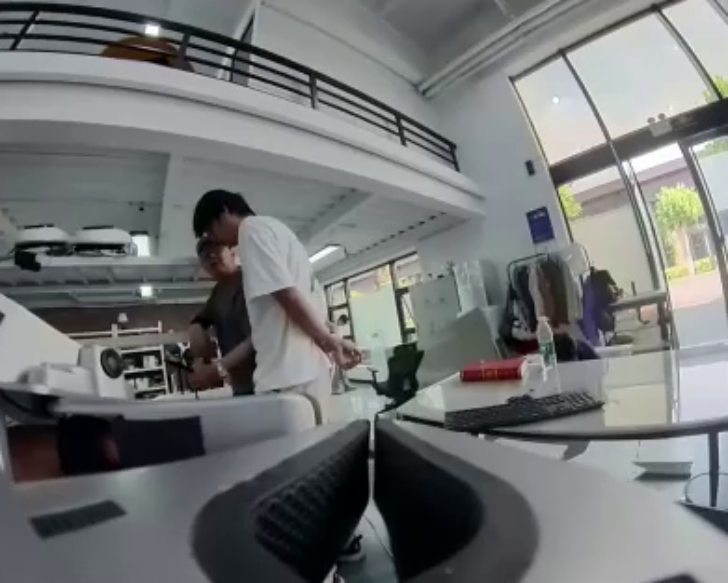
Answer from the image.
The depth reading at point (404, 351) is 3.50m.
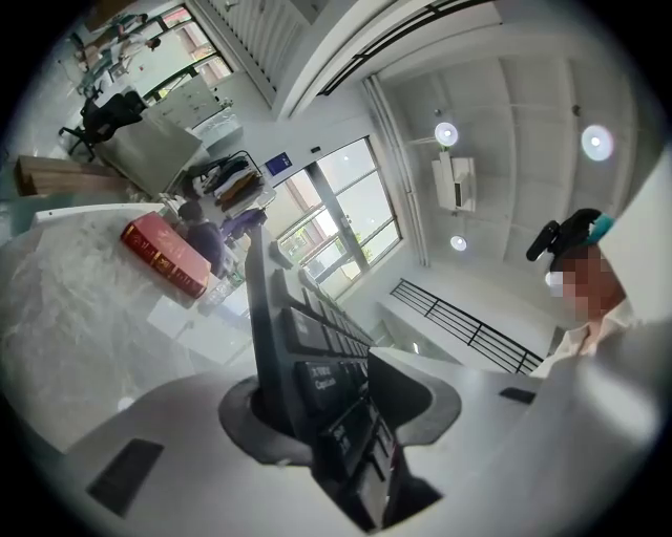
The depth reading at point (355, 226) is 3.69m.
